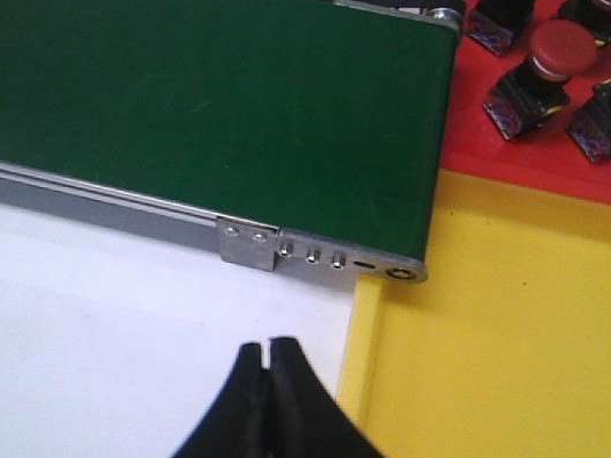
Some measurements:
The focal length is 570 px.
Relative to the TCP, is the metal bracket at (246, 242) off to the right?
no
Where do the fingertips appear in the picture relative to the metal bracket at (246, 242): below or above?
below
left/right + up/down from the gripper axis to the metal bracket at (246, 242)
left: 1.4 centimeters, then down: 4.7 centimeters
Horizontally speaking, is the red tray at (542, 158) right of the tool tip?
yes
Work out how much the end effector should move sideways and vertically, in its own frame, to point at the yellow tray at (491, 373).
right: 12.9 centimeters, then down: 12.7 centimeters
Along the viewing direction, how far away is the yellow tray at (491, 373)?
approximately 33.9 centimeters
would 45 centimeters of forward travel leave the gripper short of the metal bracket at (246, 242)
no
